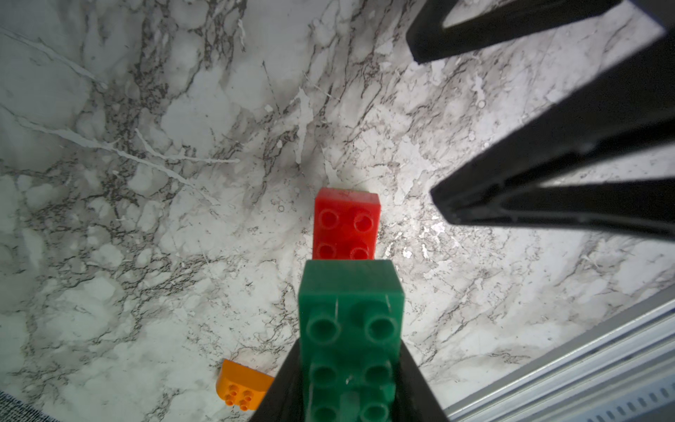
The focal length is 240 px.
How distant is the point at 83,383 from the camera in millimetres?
269

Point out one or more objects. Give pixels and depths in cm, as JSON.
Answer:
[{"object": "green brick", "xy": [350, 328], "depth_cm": 7.0}]

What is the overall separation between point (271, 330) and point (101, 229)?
16.7cm

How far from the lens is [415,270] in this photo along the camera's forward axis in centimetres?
20.5

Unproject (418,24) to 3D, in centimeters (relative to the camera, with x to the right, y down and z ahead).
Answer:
(3.1, -7.7, 10.1)

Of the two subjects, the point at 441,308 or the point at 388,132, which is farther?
the point at 441,308

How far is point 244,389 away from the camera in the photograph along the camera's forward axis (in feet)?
0.795

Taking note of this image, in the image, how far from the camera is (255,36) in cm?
14.6

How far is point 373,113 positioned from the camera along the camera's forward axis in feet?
0.527

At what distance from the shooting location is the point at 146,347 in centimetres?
24.7

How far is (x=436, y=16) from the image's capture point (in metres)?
0.098

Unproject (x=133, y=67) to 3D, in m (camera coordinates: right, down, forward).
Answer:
(-0.138, -0.091, 0.154)

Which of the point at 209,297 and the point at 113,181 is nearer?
the point at 113,181

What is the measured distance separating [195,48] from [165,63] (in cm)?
2.3

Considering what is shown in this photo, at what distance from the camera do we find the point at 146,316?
9.11 inches

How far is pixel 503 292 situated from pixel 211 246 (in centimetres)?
25.8

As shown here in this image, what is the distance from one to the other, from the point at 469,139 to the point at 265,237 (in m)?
0.170

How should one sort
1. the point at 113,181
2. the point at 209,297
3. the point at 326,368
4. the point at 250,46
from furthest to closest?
the point at 209,297, the point at 113,181, the point at 250,46, the point at 326,368
